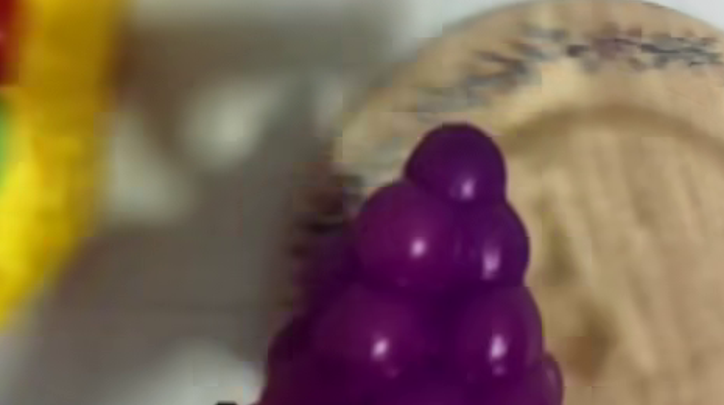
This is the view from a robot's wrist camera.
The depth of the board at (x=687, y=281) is 255 mm.
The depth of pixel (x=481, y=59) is 268 mm.
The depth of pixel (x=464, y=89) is 269 mm.
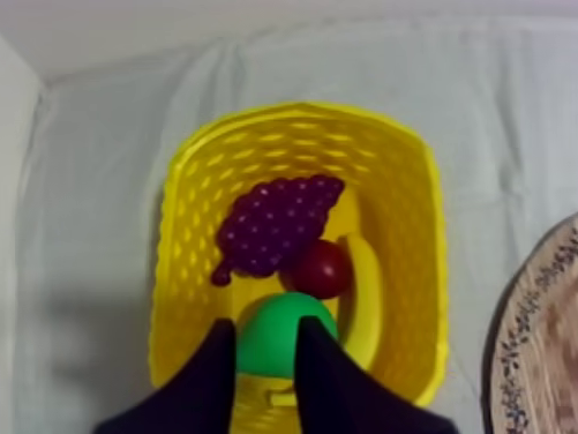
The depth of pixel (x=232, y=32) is 489 mm.
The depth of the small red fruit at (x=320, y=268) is 348 mm.
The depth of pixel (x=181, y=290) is 317 mm.
